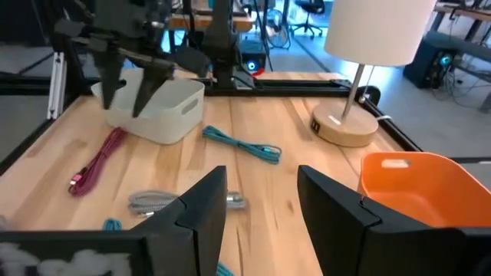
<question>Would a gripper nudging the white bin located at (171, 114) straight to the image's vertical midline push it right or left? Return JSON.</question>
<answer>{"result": "right"}</answer>
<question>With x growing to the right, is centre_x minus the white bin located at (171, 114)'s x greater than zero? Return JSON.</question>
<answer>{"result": "yes"}</answer>
